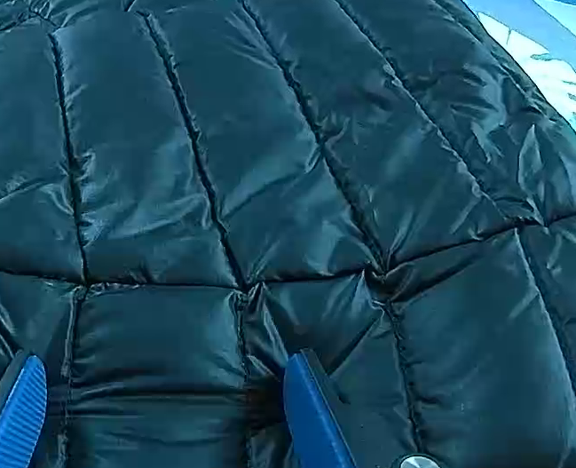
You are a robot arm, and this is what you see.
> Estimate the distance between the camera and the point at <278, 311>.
12.3 cm
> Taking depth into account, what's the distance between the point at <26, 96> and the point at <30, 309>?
8.2 cm
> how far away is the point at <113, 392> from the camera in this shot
10.5 cm
